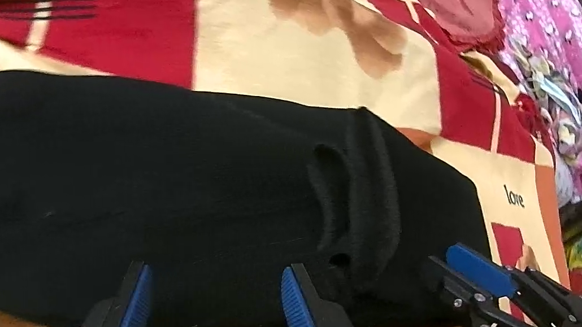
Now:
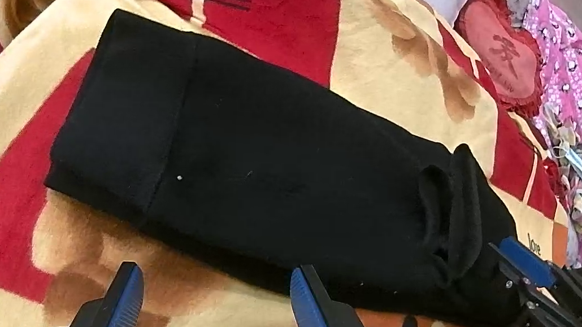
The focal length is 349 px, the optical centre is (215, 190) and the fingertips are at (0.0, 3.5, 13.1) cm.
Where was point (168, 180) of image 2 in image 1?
out of view
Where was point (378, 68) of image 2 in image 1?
[255, 38]
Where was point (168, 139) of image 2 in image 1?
out of view
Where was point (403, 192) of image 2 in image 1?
[286, 186]
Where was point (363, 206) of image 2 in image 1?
[215, 219]
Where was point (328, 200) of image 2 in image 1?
[156, 223]
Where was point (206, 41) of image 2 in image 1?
[10, 77]
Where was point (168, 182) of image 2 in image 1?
out of view
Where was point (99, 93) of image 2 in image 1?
out of view
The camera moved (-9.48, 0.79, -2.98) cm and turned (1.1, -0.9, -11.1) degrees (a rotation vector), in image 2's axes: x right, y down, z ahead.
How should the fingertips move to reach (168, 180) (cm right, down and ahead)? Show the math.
Same point in image 1: out of view, so can't triangulate
Estimated depth ≈ 14.9 cm
Right of the camera = (x − centre x) × depth ÷ focal length = (168 − 215) × 14.9 ÷ 349 = -2.0 cm
Down from the camera = (y − centre y) × depth ÷ focal length = (180 − 190) × 14.9 ÷ 349 = -0.4 cm
Offset = (right, down, depth) − fingertips = (-2.0, -0.4, 14.9) − (0.0, 3.5, 13.1) = (-2.0, -3.9, 1.8) cm
Between the fingers? no
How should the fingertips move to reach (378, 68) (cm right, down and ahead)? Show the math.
Same point in image 1: (255, 38)
Lens distortion: too large to triangulate
Estimated depth ≈ 28.6 cm
Right of the camera ≈ 15.2 cm
Down from the camera ≈ -11.4 cm
Offset = (right, down, depth) − fingertips = (15.2, -11.4, 28.6) − (0.0, 3.5, 13.1) = (15.2, -14.9, 15.5) cm
Between the fingers? no
